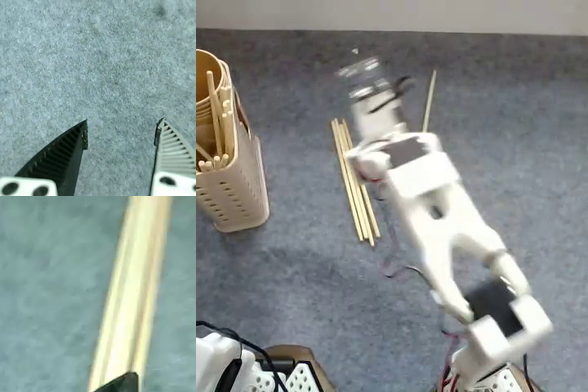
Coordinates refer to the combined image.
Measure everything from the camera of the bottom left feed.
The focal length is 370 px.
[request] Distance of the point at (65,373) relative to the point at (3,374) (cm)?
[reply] 3.2cm
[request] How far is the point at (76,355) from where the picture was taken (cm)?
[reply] 20.7cm
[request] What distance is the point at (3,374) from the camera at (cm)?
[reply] 21.0cm
